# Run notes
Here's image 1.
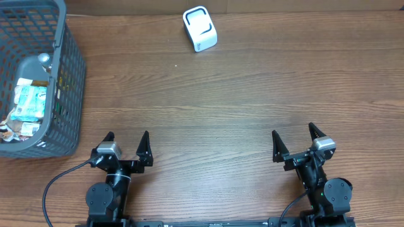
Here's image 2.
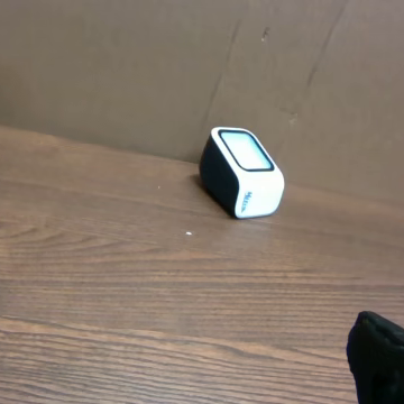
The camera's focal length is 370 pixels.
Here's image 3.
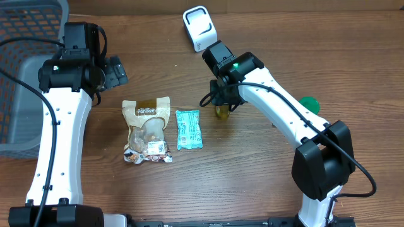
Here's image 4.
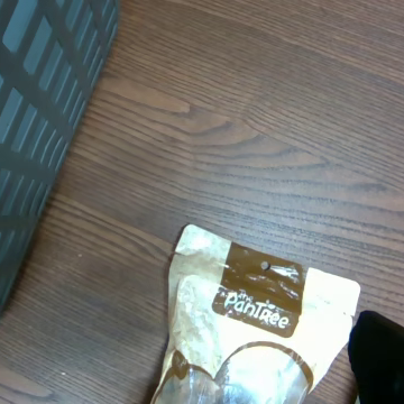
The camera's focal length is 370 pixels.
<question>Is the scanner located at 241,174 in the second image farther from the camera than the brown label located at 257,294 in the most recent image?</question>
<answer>yes</answer>
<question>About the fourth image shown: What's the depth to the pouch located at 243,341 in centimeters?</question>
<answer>30.1</answer>
